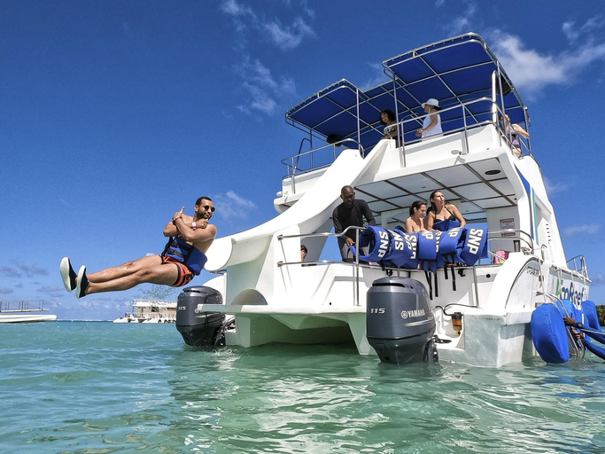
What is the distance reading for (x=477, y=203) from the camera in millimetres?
11797

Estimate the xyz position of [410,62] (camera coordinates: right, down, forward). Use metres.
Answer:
(2.42, -3.67, 9.75)

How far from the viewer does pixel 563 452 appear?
8.27 ft

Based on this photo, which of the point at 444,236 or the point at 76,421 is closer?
the point at 76,421

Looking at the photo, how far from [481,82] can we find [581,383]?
27.2 ft

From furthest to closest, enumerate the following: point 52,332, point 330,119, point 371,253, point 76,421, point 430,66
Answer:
point 52,332, point 330,119, point 430,66, point 371,253, point 76,421

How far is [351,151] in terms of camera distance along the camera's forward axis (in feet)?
30.8

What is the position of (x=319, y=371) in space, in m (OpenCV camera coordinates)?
(0.22, 1.84, 5.61)

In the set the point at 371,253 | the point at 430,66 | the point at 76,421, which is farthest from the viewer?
the point at 430,66

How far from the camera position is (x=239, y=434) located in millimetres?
2864

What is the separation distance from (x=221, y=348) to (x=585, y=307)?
9.45 meters

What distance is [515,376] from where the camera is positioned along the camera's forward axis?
5.17m

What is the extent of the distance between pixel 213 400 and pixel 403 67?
8551mm

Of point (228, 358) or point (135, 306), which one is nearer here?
point (228, 358)

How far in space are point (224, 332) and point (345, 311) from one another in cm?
333

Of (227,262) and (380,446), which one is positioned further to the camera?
(227,262)

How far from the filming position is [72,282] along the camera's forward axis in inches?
167

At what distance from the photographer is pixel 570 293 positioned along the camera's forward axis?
10.4 metres

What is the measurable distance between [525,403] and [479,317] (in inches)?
85.6

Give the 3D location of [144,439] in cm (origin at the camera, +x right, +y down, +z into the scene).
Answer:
(-100, 135, 281)

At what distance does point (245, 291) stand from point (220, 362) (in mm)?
1733

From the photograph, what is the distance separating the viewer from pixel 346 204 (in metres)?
7.94

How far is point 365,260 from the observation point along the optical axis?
6.87 metres
